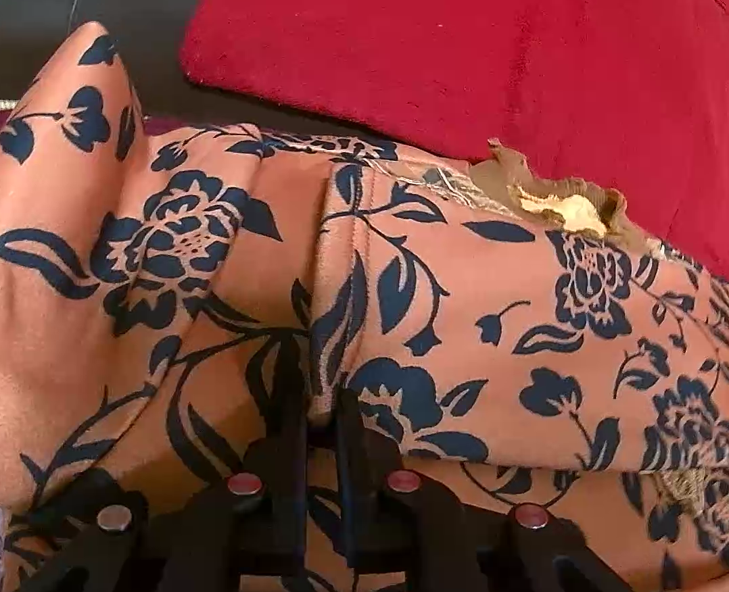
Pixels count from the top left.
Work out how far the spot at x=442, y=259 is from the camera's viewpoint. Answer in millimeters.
The camera is 129mm from the spot at x=442, y=259.
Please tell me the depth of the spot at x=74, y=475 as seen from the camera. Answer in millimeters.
It's 76mm away.
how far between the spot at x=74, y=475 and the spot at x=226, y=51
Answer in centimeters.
I get 24cm.
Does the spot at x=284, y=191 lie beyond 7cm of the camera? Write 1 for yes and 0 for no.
1
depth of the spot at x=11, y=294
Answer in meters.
The camera is 0.06m from the spot at x=11, y=294.
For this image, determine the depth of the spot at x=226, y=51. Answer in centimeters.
Depth: 21cm.
